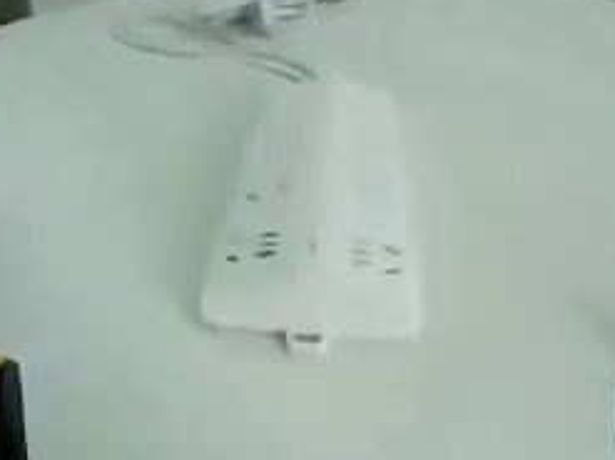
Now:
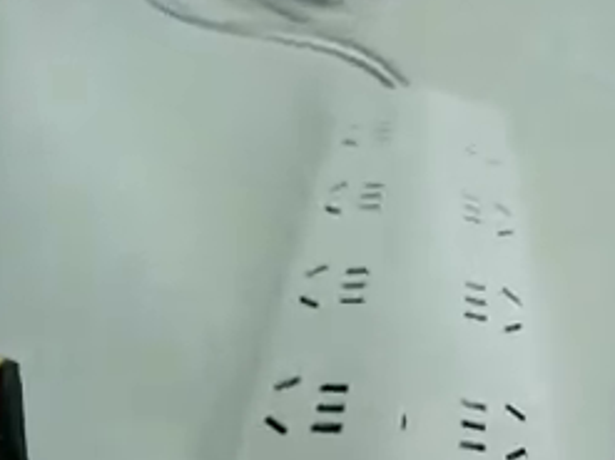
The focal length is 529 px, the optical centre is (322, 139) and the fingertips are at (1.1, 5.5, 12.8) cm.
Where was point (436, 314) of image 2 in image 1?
[336, 250]
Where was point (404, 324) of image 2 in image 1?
[310, 258]
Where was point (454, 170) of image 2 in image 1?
[355, 148]
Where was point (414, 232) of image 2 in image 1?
[320, 192]
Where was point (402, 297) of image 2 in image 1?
[308, 238]
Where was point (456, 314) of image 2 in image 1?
[352, 250]
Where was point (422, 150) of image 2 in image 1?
[328, 135]
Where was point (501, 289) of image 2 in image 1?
[389, 231]
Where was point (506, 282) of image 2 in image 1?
[393, 225]
